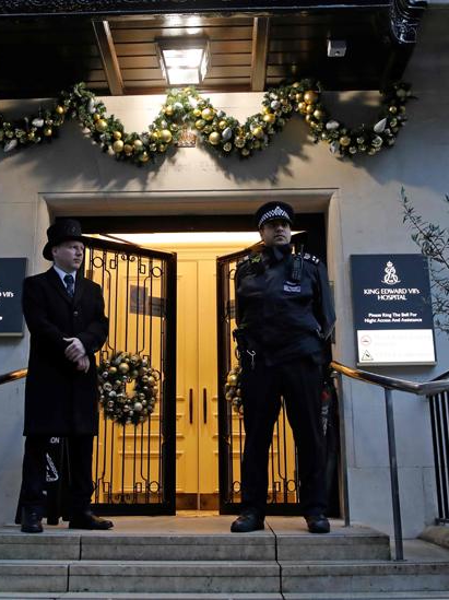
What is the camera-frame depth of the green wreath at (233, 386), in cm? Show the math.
Opposite edges: (234, 366), (237, 411)
Real span parallel to the image plane: about 38.1 cm
Span in the image = sqrt((237 - 234)^2 + (411 - 366)^2) = 45 px
Focal length: about 750 px
Distance from the camera = focal length * real span / span in the image = 750 * 38.1 / 45 = 635.0 cm
